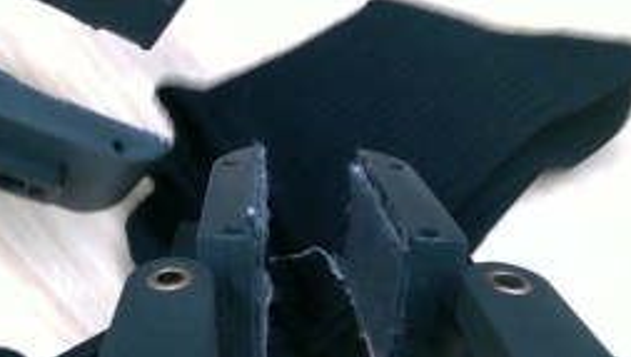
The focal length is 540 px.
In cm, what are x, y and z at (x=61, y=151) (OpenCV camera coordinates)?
(-4.8, -0.5, 9.7)

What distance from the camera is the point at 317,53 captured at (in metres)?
0.201

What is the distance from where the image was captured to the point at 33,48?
205 mm

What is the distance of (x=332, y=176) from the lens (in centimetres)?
17.4

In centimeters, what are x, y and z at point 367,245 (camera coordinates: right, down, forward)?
(0.8, 1.1, 8.9)

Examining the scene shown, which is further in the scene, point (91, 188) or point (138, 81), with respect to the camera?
point (138, 81)

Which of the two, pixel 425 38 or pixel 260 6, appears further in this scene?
pixel 260 6

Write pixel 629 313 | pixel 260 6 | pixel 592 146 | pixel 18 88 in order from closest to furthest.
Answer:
pixel 18 88
pixel 629 313
pixel 592 146
pixel 260 6

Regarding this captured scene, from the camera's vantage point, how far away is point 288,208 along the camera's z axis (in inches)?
6.63

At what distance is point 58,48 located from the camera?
205mm

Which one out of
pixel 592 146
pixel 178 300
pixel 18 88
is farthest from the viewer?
pixel 592 146

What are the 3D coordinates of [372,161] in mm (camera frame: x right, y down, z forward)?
(9, -3, 94)

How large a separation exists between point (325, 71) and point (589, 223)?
0.323 ft

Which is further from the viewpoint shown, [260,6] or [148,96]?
[260,6]

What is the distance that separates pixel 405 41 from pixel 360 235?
0.415 feet

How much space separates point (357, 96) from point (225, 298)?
128 millimetres

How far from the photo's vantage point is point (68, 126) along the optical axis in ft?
0.317

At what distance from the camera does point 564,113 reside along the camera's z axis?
0.183 m

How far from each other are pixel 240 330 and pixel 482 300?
0.031m

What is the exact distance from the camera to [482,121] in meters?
0.180

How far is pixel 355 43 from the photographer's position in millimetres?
202

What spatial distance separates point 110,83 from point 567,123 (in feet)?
0.526

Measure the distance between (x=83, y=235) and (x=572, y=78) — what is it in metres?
0.168
